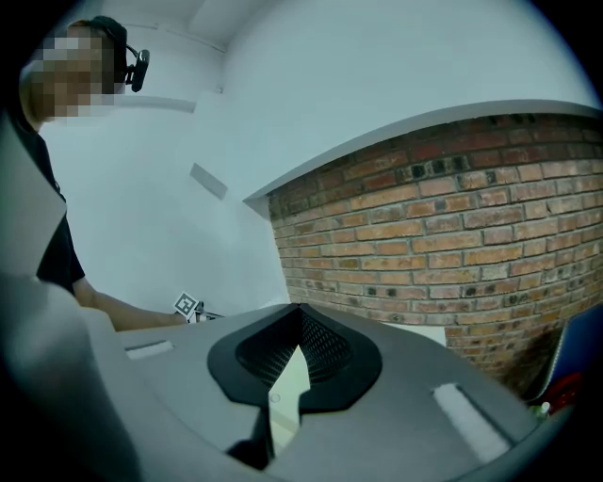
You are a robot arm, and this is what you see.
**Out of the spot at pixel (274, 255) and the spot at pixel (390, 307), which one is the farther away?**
the spot at pixel (274, 255)

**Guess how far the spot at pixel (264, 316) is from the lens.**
8.4 cm

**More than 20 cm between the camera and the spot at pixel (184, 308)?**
yep

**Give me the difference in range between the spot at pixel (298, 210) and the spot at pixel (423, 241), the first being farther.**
30.3 cm

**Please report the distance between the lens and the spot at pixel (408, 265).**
41.8 cm

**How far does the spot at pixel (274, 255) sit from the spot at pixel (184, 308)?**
54.7 cm

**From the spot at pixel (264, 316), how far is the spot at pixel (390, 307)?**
58.5 cm

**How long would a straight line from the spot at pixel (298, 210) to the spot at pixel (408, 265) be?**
51.8 cm

